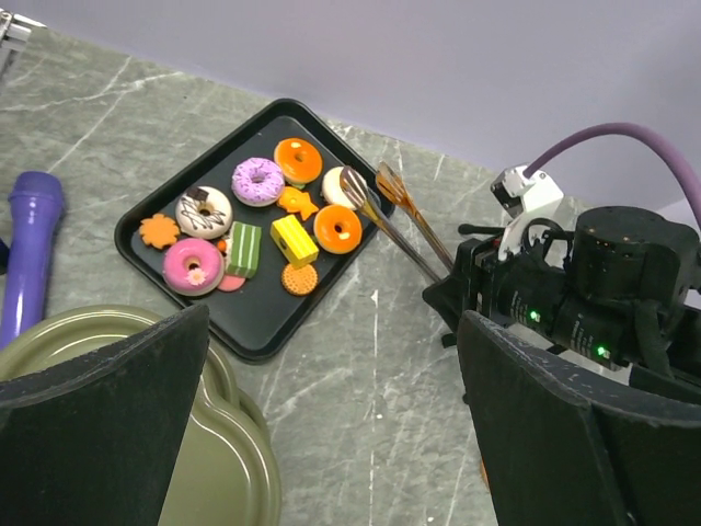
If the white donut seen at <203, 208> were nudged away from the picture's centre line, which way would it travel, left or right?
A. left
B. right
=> A. left
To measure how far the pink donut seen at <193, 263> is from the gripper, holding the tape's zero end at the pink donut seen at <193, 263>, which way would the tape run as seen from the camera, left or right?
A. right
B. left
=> A. right
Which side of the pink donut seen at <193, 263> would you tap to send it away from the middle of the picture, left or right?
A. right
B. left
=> A. right
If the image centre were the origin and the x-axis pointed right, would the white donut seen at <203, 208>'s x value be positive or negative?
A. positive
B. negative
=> B. negative
